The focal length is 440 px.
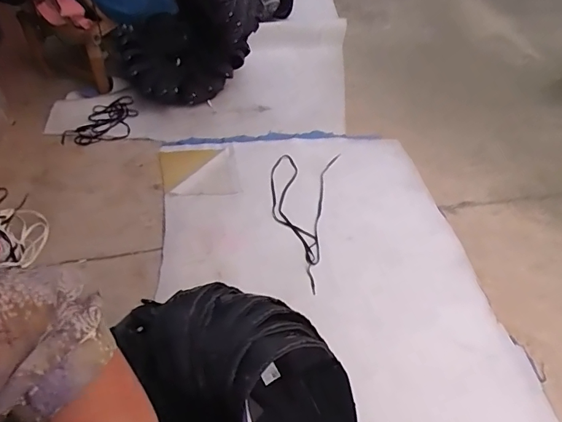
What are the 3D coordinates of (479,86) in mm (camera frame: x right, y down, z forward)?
(798, -504, 1844)

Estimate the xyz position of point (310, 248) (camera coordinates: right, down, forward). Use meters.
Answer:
(0.073, 0.094, 1.120)

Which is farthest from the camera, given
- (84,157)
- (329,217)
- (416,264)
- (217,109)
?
(217,109)

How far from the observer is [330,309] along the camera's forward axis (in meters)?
1.024

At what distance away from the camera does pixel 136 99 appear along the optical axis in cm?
148.2

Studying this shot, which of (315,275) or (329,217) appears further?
(329,217)

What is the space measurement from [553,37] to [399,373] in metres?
1.757

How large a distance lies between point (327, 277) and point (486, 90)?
122.5 cm

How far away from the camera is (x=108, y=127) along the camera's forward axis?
1.446 m

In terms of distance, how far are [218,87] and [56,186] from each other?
2.149 feet

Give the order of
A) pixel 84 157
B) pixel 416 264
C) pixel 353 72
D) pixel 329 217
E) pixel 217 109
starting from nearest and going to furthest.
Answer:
1. pixel 416 264
2. pixel 329 217
3. pixel 84 157
4. pixel 217 109
5. pixel 353 72

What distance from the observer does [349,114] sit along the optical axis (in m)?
1.649

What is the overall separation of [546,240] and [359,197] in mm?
487

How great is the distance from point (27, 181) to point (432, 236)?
3.947ft

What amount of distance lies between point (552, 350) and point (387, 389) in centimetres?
36.2

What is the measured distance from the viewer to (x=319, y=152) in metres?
1.372

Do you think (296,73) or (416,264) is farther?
(296,73)

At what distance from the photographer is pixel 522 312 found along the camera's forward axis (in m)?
1.049

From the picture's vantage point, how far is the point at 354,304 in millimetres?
1020

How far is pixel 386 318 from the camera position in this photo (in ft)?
3.309

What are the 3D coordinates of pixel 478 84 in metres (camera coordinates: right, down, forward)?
(0.799, -0.513, 1.851)

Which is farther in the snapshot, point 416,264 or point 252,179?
point 252,179

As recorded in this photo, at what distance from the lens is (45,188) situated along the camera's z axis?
126.6cm
